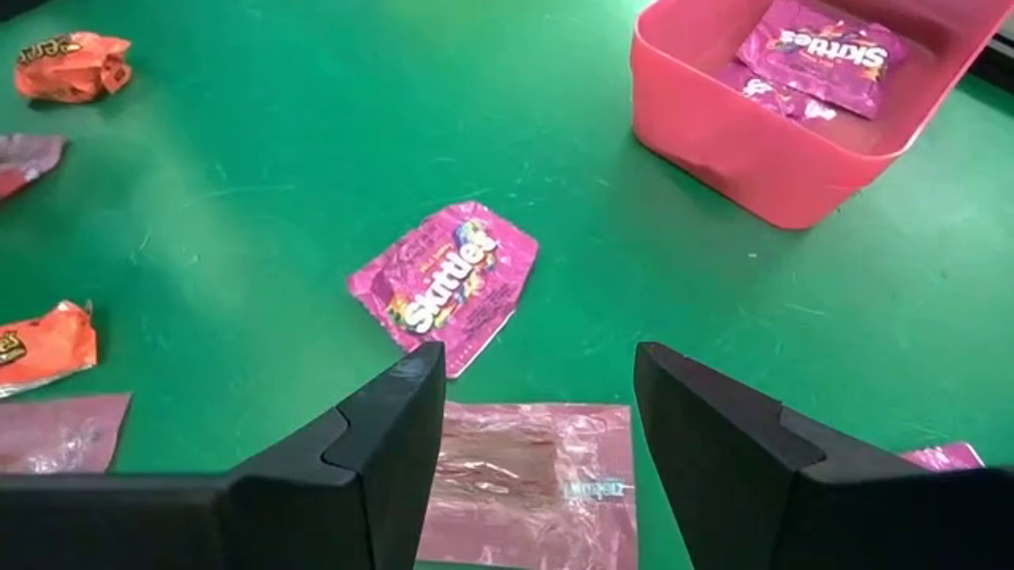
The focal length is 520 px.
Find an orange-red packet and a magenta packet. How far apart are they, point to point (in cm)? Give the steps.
Orange-red packet: at (72, 68), depth ≈ 31.2 cm
Magenta packet: at (441, 284), depth ≈ 24.2 cm
Difference across the image ≈ 26.9 cm
Depth difference = 31.2 − 24.2 = 7.0 cm
Distance = √(difference across the image² + depth difference²) = √(26.9² + 7.0²) = 27.8 cm
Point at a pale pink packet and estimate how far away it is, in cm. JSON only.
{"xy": [533, 501], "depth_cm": 20.2}
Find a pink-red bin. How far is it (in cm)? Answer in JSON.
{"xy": [786, 167], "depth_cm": 22.2}
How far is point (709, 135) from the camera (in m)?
0.241
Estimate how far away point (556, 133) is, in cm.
29.6
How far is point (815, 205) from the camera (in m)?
0.231
